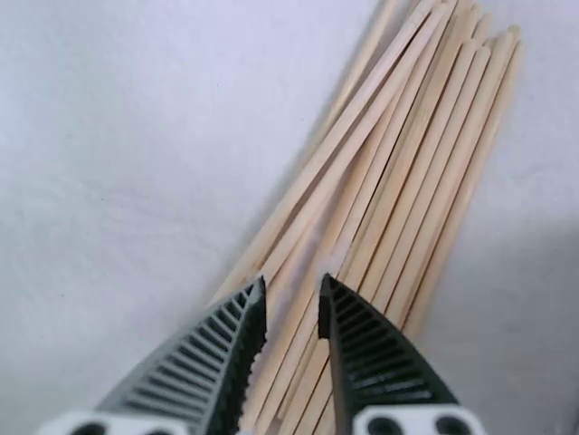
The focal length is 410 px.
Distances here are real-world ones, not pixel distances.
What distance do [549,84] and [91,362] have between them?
20.4 centimetres

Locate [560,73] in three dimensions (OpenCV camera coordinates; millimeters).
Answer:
(110, -55, 162)

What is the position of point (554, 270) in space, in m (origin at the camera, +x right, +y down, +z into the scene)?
(0.105, 0.022, 0.158)

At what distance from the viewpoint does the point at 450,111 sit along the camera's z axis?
15.9 cm

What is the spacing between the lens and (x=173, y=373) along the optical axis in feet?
0.307

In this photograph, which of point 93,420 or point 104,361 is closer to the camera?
point 93,420

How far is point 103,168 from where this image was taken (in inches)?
6.04

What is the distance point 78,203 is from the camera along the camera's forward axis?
153mm

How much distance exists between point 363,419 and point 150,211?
4.22 inches

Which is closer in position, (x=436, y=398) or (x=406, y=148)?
(x=436, y=398)

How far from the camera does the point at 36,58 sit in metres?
0.154

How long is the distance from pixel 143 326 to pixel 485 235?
0.438 feet

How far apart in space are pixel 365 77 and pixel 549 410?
0.146m

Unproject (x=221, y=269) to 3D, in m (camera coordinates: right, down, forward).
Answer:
(-0.022, 0.021, 0.153)

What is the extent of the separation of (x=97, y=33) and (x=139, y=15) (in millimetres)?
17

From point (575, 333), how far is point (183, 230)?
6.12 inches

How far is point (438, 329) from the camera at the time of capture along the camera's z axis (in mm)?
157

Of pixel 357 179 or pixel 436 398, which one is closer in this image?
pixel 436 398

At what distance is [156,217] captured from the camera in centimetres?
15.3

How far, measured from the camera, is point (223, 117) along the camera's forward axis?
0.511 ft

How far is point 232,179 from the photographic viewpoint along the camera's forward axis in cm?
15.5
